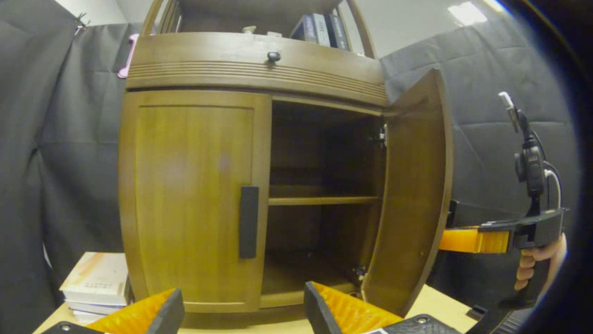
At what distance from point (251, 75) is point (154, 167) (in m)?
0.271

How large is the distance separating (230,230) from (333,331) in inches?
13.76

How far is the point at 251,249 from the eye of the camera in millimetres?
377

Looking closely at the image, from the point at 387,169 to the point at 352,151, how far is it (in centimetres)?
17.5

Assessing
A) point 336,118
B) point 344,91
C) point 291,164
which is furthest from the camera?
point 291,164

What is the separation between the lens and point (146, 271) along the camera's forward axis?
0.339m

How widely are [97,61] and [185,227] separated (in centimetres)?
108.0

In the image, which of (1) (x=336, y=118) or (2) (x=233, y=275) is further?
(1) (x=336, y=118)

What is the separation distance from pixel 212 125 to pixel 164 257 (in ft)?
1.017

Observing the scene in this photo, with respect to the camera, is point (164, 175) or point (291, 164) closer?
point (164, 175)

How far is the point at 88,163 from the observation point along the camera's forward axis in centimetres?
64.3

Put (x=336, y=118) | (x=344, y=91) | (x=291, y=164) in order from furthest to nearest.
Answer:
(x=291, y=164) > (x=336, y=118) > (x=344, y=91)

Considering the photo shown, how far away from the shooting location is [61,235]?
0.516 m

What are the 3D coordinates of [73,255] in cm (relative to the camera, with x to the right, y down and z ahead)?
(-93.2, 43.4, 53.9)

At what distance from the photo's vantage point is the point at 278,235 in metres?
0.799

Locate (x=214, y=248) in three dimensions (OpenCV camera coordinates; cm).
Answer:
(-15.2, 17.9, 38.8)

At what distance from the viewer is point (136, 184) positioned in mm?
330

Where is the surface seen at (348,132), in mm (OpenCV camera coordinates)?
(162, -117, 679)

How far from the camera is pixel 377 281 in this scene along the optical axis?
1.542 feet

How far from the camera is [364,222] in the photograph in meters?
0.569

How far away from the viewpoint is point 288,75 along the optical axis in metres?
0.426

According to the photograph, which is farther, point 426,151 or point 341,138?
point 341,138

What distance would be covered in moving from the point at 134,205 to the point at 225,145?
0.703 ft
